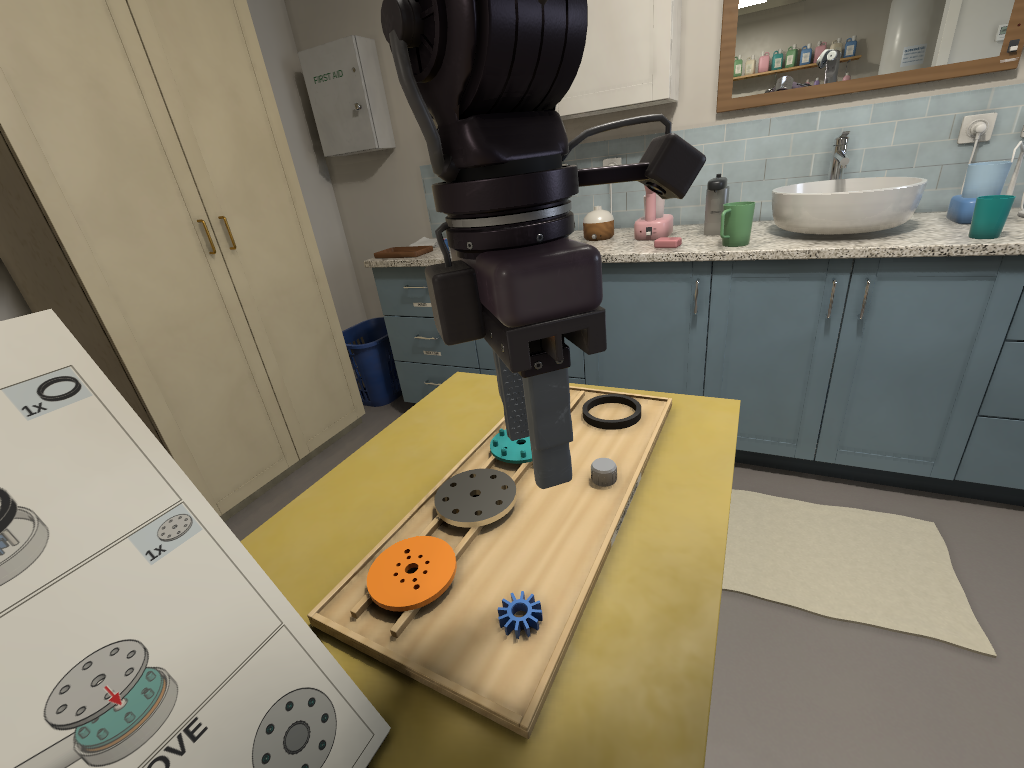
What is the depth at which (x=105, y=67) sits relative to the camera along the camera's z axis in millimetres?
1366

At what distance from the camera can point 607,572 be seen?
1.229ft

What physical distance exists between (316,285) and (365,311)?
90.7cm

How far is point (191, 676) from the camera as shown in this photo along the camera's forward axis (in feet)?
0.741

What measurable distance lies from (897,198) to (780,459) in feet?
3.028

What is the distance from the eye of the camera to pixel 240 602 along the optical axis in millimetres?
251

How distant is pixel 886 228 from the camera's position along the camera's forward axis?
1.360 meters

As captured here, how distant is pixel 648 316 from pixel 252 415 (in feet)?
5.260

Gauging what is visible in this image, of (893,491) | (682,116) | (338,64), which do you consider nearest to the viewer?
(893,491)

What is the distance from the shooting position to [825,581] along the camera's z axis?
4.278 feet

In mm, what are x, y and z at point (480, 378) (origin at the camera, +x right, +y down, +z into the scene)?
(-51, -9, 744)

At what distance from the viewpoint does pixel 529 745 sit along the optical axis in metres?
0.270

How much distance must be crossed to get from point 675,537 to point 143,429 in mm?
385

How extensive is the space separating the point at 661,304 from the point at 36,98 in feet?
6.242

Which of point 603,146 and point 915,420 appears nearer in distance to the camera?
point 915,420

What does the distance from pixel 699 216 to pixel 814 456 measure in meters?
1.035

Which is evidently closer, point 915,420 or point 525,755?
point 525,755

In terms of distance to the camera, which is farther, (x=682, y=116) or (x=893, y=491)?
(x=682, y=116)

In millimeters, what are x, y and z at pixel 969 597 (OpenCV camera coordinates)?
(1204, 562, 1222)

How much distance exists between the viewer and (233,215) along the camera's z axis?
5.711ft

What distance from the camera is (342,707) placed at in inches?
10.54

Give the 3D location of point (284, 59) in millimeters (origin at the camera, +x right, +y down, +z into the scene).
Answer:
(-1151, -1642, 2350)

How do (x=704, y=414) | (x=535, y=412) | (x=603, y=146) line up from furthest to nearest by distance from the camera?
(x=603, y=146) → (x=704, y=414) → (x=535, y=412)
